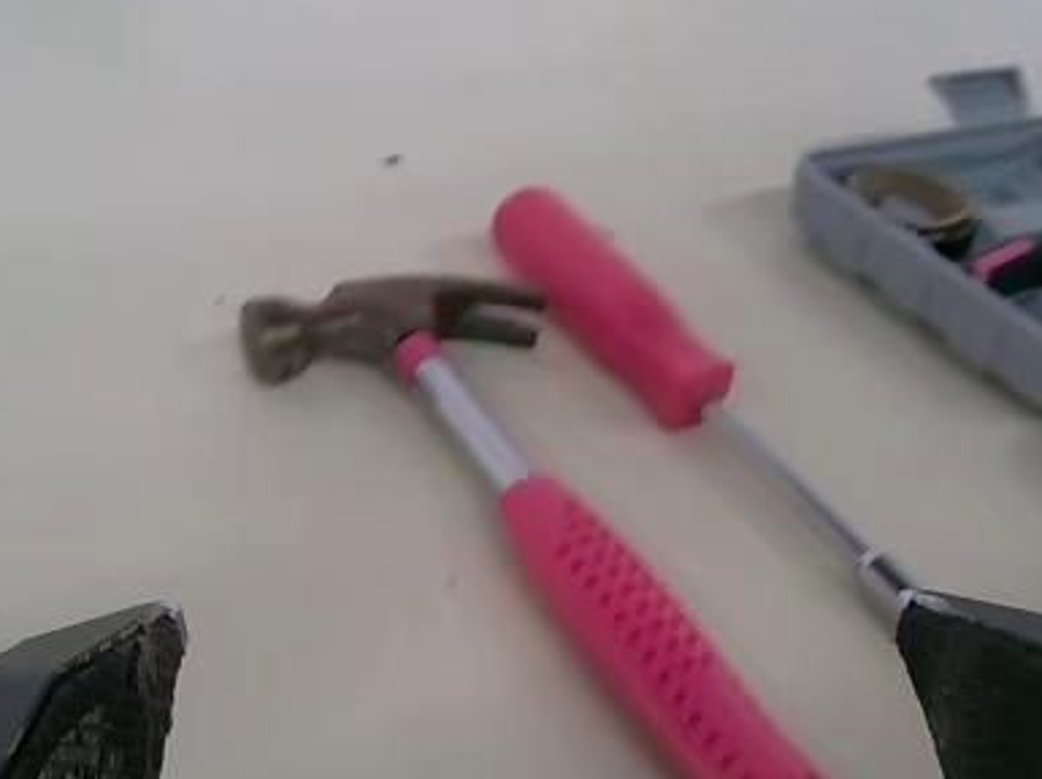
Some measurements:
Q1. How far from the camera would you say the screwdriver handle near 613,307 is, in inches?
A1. Approx. 10.1 inches.

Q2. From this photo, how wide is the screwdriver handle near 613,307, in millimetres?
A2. Approx. 21 millimetres.

